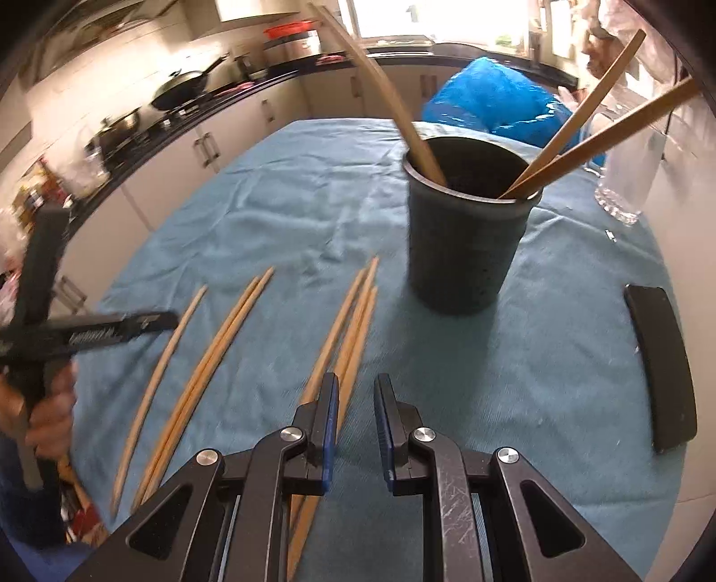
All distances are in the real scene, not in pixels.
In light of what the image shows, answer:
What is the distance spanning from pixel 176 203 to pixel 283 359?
3.402 feet

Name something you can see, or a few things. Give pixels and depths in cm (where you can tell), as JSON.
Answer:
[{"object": "clear glass jug", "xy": [627, 179]}, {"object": "blue plastic bag", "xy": [492, 103], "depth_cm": 47.1}, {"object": "dark cup", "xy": [466, 237], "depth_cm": 12.7}, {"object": "single chopstick", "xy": [172, 341], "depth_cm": 21.1}]

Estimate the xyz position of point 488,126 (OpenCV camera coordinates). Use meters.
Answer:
(0.344, -0.466, 0.520)

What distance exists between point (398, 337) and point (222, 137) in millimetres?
1216

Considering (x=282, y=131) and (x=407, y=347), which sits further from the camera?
(x=282, y=131)

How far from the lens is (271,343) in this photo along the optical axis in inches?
7.78

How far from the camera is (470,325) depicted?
18.2cm

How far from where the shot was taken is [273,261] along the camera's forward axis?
0.246m

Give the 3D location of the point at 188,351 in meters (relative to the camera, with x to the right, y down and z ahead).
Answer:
(-0.141, 0.036, 0.204)

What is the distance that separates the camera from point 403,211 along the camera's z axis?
25.7 cm

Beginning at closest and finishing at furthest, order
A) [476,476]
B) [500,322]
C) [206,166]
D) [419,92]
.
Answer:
[476,476] < [500,322] < [206,166] < [419,92]

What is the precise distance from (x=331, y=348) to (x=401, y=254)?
10.0 centimetres

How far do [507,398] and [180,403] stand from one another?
0.766 ft

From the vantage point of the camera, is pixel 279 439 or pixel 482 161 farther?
pixel 482 161

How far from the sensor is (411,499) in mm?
126

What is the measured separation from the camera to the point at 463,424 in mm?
146

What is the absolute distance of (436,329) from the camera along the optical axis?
184mm

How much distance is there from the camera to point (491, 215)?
0.363ft
